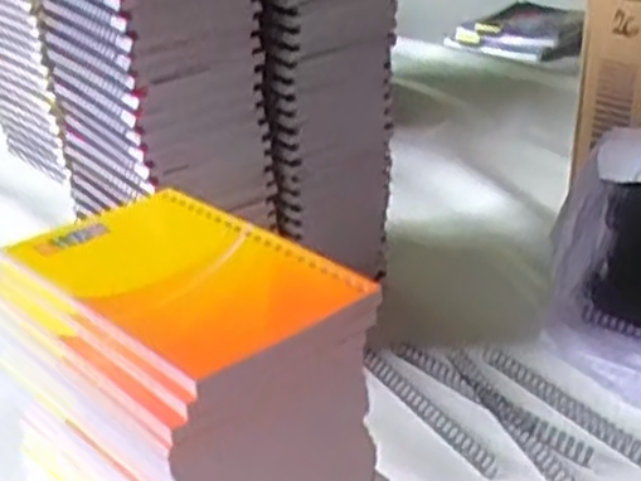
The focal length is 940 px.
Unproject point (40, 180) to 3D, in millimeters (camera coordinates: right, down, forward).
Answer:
(-256, -55, 870)

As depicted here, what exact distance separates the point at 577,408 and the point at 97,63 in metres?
0.35

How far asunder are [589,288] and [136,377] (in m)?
0.43

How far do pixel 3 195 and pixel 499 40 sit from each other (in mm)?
661

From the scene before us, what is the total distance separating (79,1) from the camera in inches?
21.51

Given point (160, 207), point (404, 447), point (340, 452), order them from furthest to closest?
point (404, 447) → point (160, 207) → point (340, 452)

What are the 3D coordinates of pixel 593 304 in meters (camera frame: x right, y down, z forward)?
(0.189, 0.044, 0.642)

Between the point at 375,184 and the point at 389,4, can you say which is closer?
the point at 389,4

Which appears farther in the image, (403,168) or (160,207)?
(403,168)

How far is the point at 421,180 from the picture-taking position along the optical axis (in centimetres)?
87.5

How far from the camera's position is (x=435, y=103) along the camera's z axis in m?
1.05

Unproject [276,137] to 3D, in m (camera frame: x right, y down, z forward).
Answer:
(-0.028, -0.065, 0.598)

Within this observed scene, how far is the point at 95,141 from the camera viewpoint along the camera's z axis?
0.60 metres

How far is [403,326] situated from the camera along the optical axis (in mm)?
698

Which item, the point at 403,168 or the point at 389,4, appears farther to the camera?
the point at 403,168

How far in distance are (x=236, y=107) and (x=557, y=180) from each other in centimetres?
38.3

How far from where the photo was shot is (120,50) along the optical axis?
0.52 meters

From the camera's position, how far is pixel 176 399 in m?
0.28

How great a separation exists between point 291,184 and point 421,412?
0.558 ft

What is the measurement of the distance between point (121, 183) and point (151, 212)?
20.6cm

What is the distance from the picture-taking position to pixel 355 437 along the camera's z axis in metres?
0.34

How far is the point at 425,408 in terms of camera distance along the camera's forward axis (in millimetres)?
557

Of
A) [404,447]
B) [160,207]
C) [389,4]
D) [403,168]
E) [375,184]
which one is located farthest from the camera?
[403,168]
